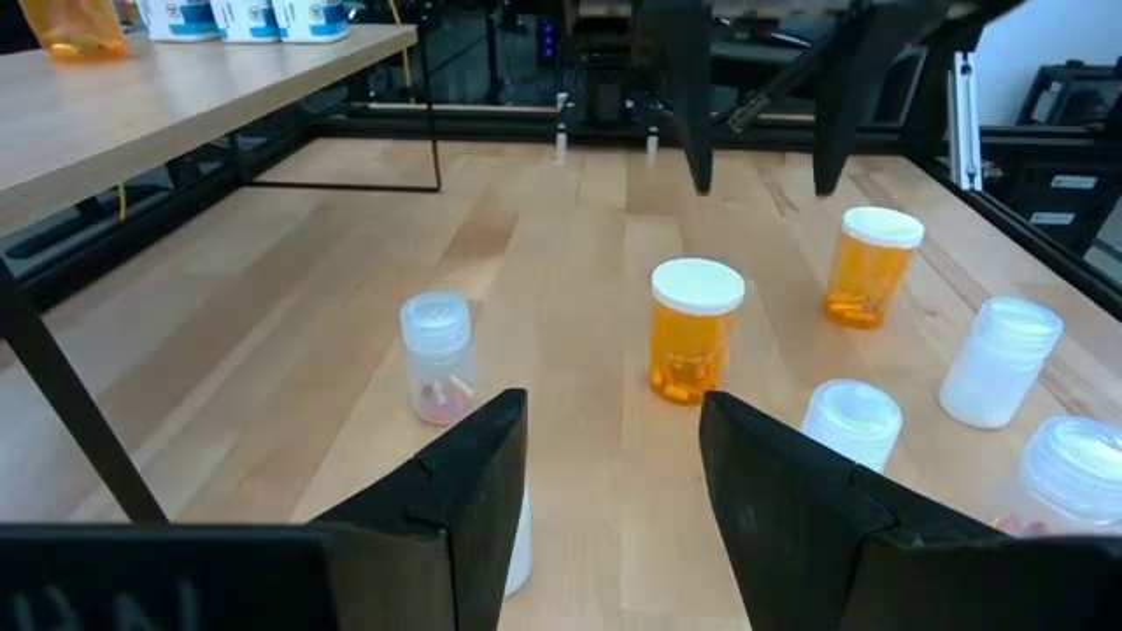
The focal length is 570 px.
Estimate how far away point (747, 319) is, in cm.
37.5
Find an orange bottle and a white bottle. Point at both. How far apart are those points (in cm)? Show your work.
Orange bottle: at (882, 233), depth ≈ 33.3 cm
White bottle: at (1019, 326), depth ≈ 25.9 cm
Gap across the image ≈ 5.9 cm
Depth gap = 33.3 − 25.9 = 7.4 cm
Total distance = √(gap across the image² + depth gap²) = √(5.9² + 7.4²) = 9.5 cm
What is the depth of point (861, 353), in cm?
34.6
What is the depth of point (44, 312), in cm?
37.2
